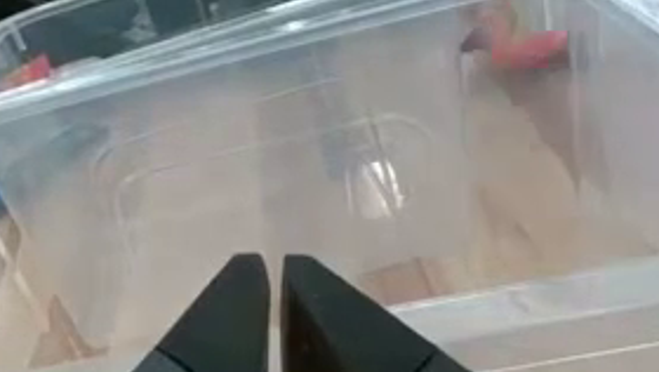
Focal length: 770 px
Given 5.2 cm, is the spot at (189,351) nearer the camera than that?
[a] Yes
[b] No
b
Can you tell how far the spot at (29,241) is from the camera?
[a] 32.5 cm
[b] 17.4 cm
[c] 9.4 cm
a
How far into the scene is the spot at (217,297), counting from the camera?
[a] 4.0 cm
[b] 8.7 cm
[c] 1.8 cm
b
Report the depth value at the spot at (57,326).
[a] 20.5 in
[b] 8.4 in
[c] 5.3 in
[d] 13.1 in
d
